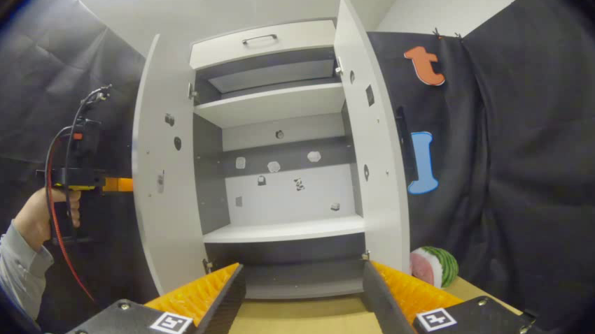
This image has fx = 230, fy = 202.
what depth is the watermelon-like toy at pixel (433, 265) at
Depth: 603 millimeters.
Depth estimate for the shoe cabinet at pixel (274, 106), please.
It's 657 millimeters away.
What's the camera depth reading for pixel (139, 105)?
It's about 373 millimeters away.
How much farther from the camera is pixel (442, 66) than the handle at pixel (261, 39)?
198 millimeters.
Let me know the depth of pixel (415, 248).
It's roughly 775 millimeters from the lens.
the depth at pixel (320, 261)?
Its depth is about 794 millimeters.
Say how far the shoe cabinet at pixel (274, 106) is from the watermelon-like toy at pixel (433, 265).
My estimate is 811 millimeters.
